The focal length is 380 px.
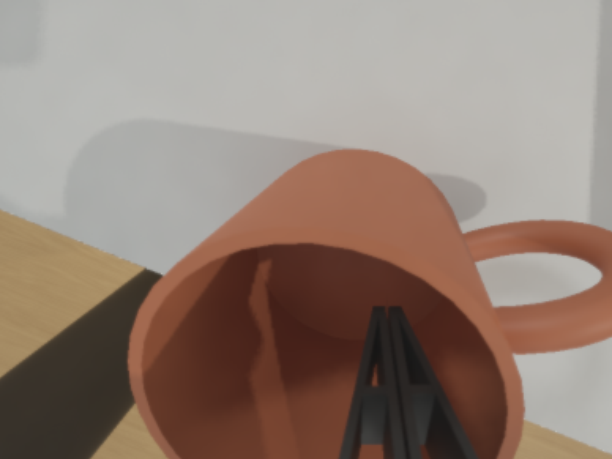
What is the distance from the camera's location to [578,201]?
123mm

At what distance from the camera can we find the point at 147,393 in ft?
0.293

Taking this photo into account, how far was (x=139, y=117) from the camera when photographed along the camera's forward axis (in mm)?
149

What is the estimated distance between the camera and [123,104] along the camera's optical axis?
148mm

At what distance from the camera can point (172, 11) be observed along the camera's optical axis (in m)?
0.132

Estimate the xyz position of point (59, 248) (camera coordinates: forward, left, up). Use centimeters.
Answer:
(98.8, 58.1, -4.1)

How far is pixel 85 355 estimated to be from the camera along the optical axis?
31.9 centimetres

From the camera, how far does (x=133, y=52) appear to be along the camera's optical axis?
0.459 feet

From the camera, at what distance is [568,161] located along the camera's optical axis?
11.9 cm

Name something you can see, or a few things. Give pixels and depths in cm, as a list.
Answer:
- mug [302,322]: 16.2 cm

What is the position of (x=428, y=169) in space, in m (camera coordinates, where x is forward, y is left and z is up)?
(0.131, -0.044, 0.022)
